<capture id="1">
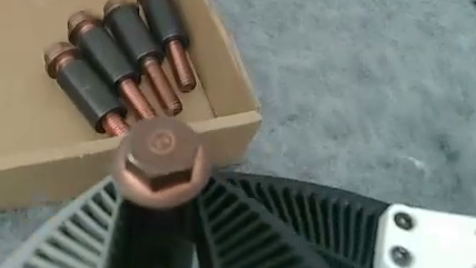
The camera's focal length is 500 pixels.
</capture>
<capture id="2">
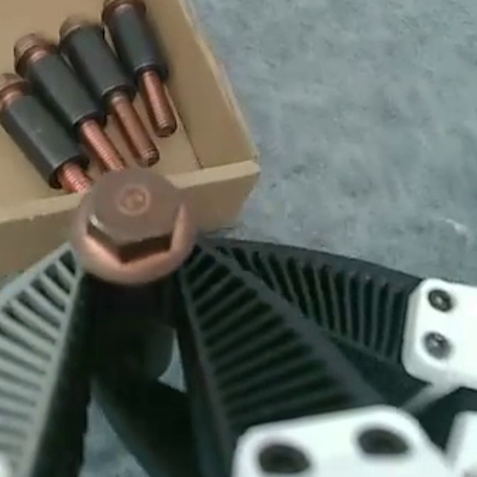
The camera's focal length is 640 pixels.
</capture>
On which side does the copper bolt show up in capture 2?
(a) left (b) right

(a)

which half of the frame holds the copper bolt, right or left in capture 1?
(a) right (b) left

(b)

